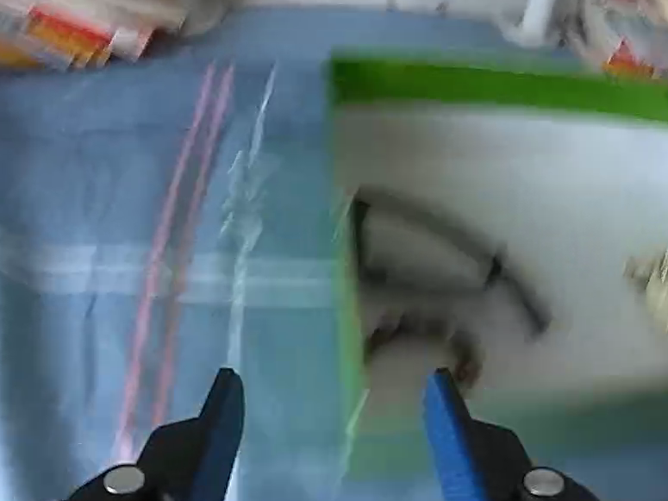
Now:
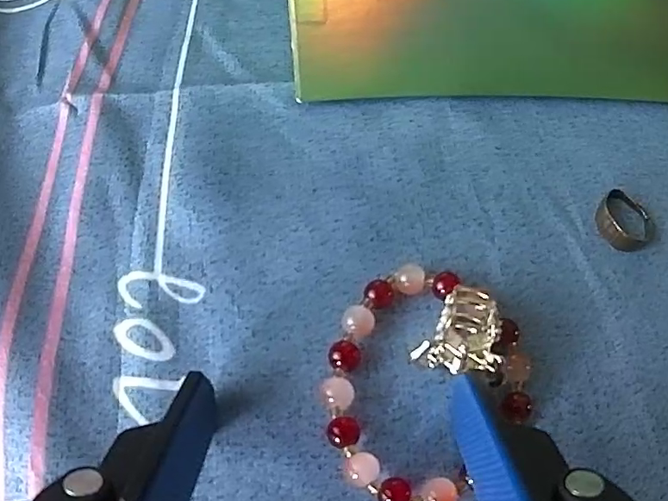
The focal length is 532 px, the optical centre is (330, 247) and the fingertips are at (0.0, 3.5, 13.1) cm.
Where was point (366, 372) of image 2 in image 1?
out of view
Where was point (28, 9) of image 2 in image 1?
[63, 293]
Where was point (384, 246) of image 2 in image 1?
out of view
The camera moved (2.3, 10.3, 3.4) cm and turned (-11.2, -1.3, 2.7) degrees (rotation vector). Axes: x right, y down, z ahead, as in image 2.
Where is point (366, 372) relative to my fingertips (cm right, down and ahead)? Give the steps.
Same point in image 1: out of view, so can't triangulate
Depth ≈ 13.1 cm
Right of the camera = (x - centre x) * depth / focal length = (366 - 330) * 13.1 / 532 = 0.9 cm
Down from the camera = (y - centre y) * depth / focal length = (372 - 247) * 13.1 / 532 = 3.1 cm
Offset = (right, down, depth) - fingertips = (0.9, 3.1, 13.1) - (0.0, 3.5, 13.1) = (0.9, -0.4, 0.0) cm
Would closing now pinch that exact spot? yes
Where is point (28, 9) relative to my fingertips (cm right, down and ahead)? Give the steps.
Same point in image 1: (63, 293)
Lens distortion: too large to triangulate
Depth ≈ 22.4 cm
Right of the camera ≈ -15.8 cm
Down from the camera ≈ -12.3 cm
Offset = (right, down, depth) - fingertips = (-15.8, -12.3, 22.4) - (0.0, 3.5, 13.1) = (-15.8, -15.8, 9.3) cm
Would closing now pinch that exact spot? no
